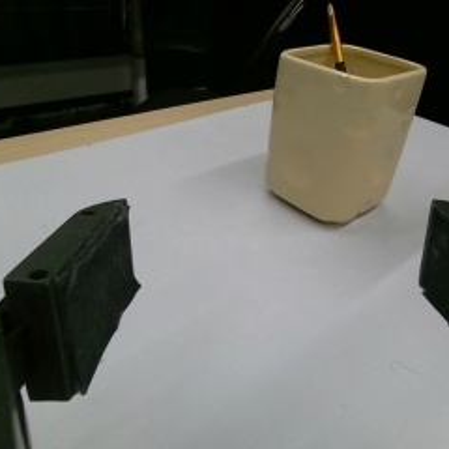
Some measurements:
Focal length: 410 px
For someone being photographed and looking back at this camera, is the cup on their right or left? left
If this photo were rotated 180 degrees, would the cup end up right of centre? no
